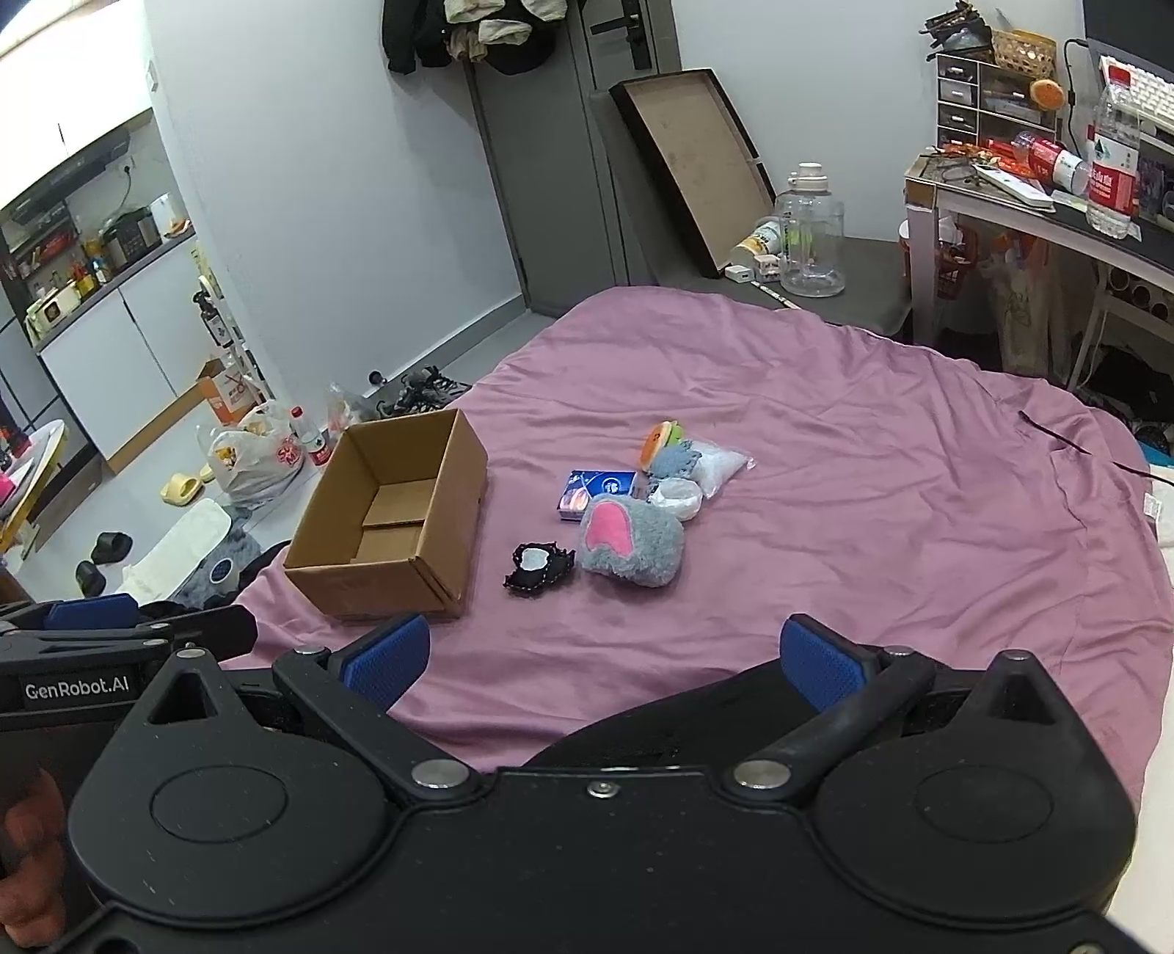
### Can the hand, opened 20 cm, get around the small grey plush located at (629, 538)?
yes

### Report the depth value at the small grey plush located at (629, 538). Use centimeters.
40.5 cm

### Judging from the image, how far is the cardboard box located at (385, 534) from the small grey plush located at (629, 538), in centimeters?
29.4 cm

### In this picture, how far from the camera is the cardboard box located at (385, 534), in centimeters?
55.4 cm

